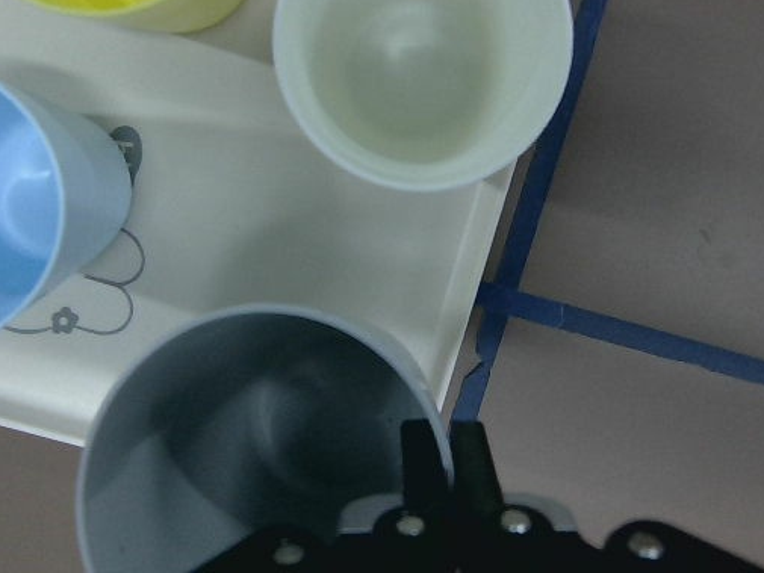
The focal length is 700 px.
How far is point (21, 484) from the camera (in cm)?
26.8
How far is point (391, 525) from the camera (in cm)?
11.3
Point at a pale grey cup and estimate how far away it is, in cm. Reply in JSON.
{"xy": [260, 418], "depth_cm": 21.3}
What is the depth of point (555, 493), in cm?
27.6
